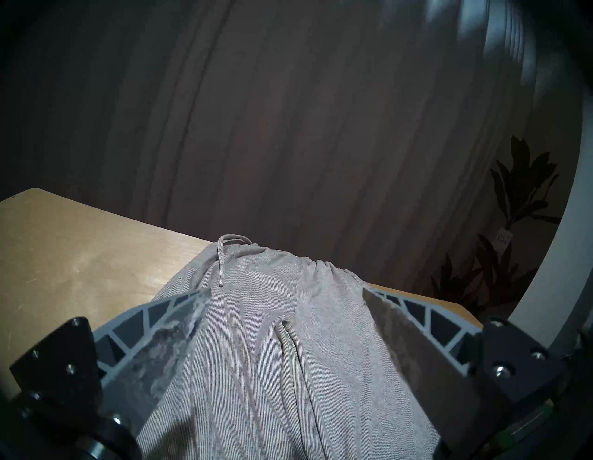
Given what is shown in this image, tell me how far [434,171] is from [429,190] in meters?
0.104

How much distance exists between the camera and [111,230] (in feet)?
1.141

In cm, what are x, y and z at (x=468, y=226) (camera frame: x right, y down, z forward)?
(109.1, -1.5, 128.9)

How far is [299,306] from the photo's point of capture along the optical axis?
349mm

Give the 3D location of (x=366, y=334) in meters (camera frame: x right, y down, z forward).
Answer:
(0.117, 0.170, 0.348)

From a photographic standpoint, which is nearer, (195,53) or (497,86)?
(195,53)

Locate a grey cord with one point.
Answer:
(221, 266)

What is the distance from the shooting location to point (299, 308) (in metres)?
0.346

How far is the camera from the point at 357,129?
1031 millimetres

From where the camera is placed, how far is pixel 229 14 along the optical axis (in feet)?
2.575

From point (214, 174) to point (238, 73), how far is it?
445 mm

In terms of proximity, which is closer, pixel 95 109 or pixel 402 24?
pixel 95 109

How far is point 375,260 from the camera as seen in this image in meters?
1.288

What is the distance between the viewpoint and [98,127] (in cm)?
84.5

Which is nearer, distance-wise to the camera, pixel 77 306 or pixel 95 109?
pixel 77 306

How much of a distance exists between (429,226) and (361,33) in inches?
41.77

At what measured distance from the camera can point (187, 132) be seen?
935 mm

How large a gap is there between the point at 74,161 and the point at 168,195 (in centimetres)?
50.1
